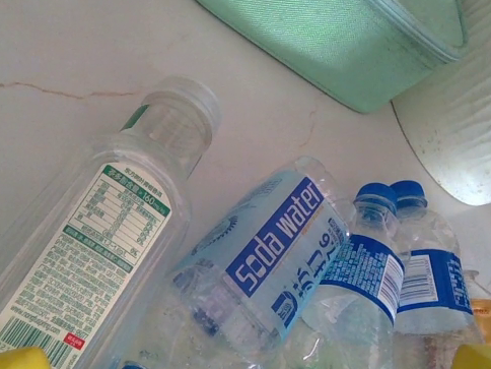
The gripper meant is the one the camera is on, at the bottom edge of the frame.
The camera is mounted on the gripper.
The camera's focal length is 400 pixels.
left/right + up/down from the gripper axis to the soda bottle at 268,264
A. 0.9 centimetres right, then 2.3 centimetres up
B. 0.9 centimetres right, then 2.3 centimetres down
B
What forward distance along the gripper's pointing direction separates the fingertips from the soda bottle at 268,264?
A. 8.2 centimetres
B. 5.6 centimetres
A
